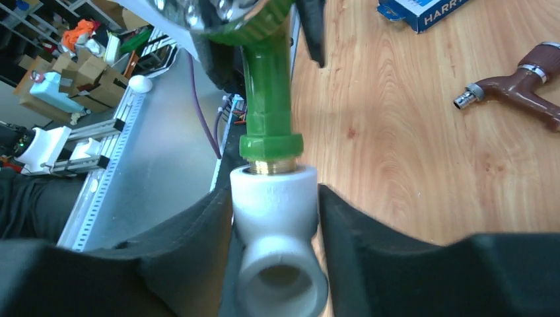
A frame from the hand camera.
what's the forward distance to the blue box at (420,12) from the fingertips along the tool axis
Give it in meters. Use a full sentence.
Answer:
Depth-wise, along the approach, the blue box lies in front of the fingers by 0.333 m.
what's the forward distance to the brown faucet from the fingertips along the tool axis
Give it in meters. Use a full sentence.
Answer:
Depth-wise, along the approach, the brown faucet lies in front of the fingers by 0.173 m.
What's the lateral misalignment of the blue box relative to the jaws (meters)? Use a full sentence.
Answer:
Lining my fingers up with the blue box takes a sideways move of 0.210 m to the right.
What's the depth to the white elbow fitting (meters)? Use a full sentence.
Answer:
The white elbow fitting lies at roughly 0.118 m from the camera.
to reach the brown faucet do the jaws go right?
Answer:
yes
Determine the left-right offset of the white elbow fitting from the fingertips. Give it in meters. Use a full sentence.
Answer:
The side-to-side move that centers the gripper on the white elbow fitting is 0.009 m to the right.
